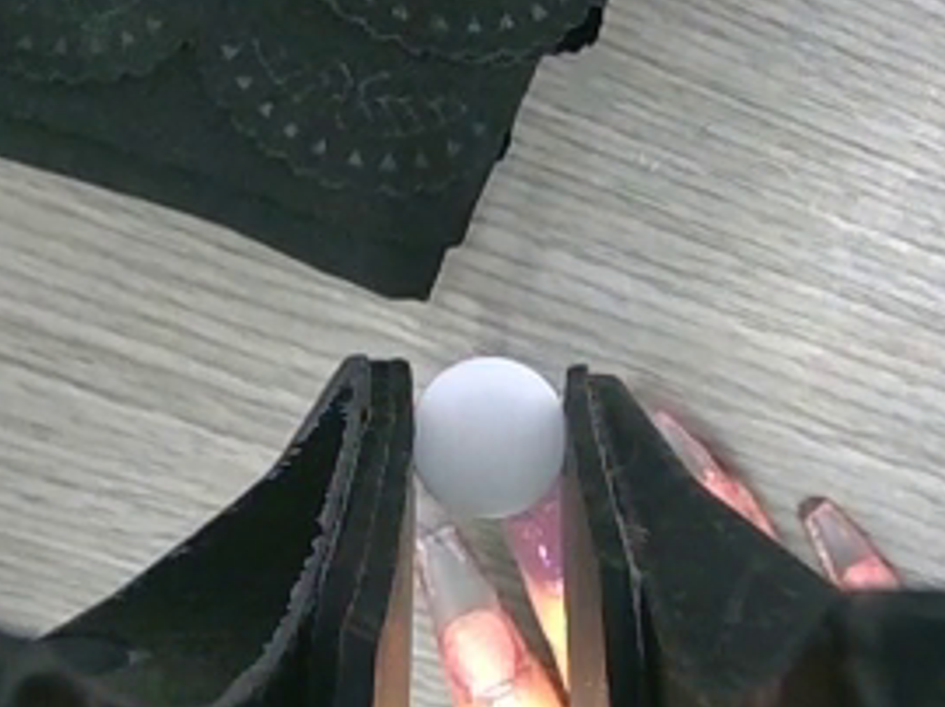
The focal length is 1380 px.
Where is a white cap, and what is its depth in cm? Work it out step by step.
Pixel: (488, 421)
Endpoints: (488, 358), (488, 519)
Size in pixels = 519 - 358 = 161 px
Actual size ≈ 1.8 cm
Distance = focal length * actual size / size in pixels = 1380 * 1.8 / 161 = 15.4 cm
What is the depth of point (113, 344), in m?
0.182
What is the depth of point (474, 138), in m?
0.153
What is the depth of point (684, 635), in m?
0.078
